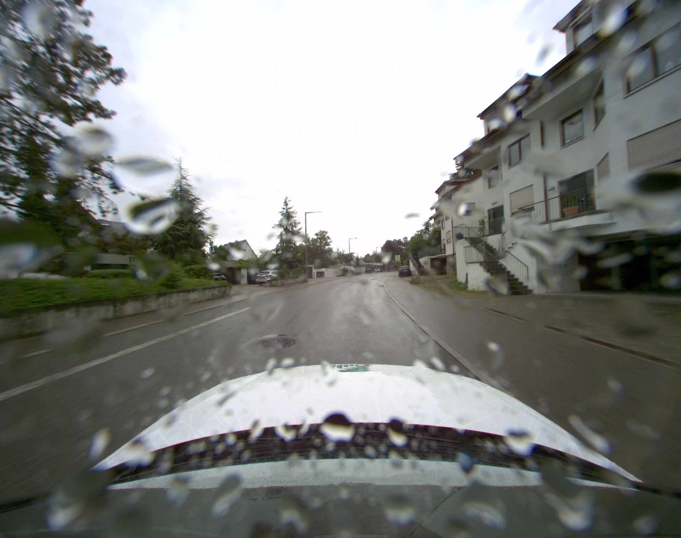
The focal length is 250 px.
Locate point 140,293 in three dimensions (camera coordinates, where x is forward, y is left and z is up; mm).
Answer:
(8841, 7089, -874)

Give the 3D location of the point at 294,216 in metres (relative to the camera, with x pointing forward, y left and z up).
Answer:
(32.33, 6.49, 6.44)

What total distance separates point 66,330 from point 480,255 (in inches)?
710

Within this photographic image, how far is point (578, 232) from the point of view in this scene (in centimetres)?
1004

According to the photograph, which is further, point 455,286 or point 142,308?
point 455,286

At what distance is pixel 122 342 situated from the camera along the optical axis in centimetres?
561

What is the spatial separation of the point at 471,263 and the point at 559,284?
390cm

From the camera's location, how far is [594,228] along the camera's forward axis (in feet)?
31.3

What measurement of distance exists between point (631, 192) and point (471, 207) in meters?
20.3

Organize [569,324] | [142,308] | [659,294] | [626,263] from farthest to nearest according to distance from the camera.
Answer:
[626,263] → [659,294] → [142,308] → [569,324]

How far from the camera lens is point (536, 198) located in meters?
13.2

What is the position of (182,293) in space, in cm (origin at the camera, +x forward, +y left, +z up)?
(1069, 684, -108)

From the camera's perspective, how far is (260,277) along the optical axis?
969 inches

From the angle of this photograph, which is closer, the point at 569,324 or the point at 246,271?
the point at 569,324

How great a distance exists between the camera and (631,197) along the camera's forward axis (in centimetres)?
844

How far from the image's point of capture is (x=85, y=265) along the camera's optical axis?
9.81m

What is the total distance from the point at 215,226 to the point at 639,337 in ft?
82.6

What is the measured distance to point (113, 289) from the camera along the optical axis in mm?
7977

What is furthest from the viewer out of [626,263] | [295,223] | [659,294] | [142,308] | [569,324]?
[295,223]

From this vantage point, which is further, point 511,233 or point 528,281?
point 511,233

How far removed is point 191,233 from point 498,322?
22.5 m

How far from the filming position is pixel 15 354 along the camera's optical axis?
5.42 m

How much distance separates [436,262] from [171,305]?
100 feet
